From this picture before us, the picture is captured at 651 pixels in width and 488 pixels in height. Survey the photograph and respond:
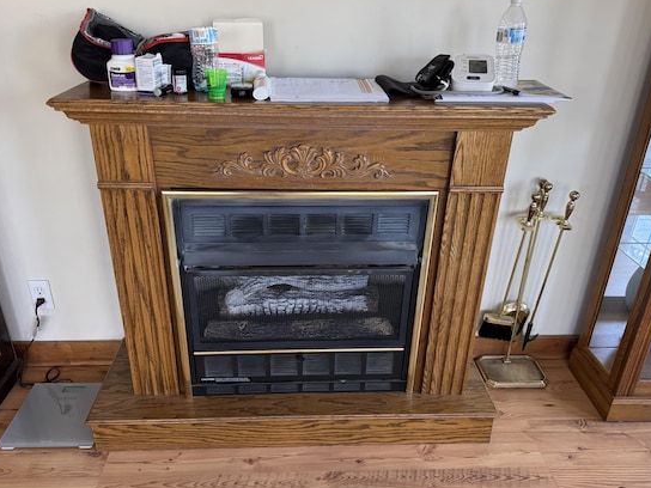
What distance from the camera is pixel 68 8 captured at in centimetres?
150

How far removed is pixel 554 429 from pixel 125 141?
1538 millimetres

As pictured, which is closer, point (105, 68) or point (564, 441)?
point (105, 68)

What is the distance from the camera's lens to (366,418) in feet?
5.48

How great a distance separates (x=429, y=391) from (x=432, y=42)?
1039mm

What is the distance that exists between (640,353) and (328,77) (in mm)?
1254

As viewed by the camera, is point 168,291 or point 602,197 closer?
point 168,291

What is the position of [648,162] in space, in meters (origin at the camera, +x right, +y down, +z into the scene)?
(0.97, -0.24, 1.71)

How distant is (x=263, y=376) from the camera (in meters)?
1.73

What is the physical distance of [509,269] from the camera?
1.96 meters

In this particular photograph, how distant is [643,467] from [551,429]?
0.26 meters

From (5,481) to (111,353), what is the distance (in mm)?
534

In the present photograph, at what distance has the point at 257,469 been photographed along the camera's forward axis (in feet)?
5.32

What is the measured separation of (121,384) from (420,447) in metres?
0.94

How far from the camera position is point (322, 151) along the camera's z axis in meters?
1.42

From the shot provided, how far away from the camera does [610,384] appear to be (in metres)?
1.82

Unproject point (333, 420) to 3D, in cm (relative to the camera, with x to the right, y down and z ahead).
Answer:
(2, 52, 167)

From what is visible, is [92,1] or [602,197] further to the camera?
[602,197]

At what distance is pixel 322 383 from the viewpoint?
174 centimetres

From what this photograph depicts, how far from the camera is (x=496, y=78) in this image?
5.00 ft

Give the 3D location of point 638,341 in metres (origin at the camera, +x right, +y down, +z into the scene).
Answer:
(0.95, 0.30, 1.72)
